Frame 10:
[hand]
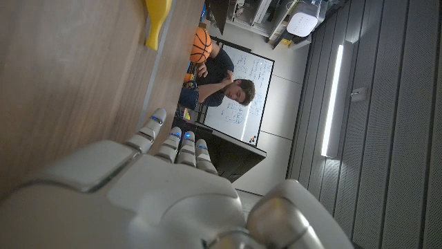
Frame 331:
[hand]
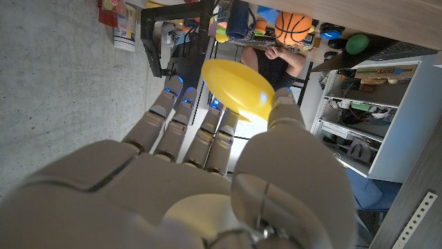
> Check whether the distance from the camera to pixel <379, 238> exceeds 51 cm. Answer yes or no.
Yes.
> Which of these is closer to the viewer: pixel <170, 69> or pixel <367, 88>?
pixel <170, 69>
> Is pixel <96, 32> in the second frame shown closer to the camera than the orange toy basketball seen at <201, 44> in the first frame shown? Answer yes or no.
No.
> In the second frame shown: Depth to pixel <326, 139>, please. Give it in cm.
207.9
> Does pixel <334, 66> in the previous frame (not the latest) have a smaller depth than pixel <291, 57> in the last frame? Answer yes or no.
No.
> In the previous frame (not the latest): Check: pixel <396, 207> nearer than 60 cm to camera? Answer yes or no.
No.
